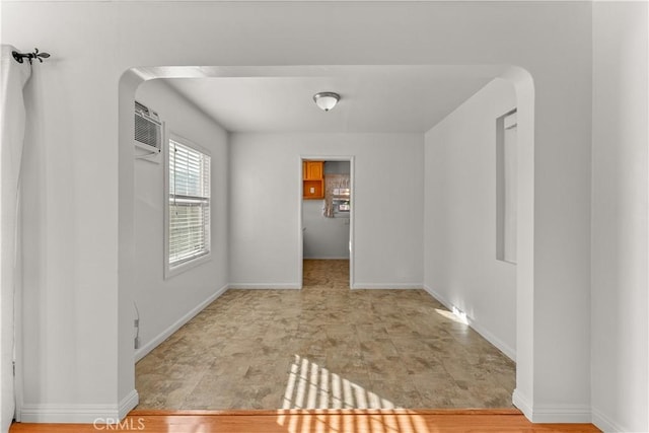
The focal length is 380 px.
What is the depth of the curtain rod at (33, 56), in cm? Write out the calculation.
Edges: (12, 56), (50, 54)
True size ≈ 21.3 cm
Apparent size = √((50 − 12)² + (56 − 54)²) = 38 px
Distance = focal length × true size ÷ apparent size = 380 × 21.3 ÷ 38 = 213.0 cm
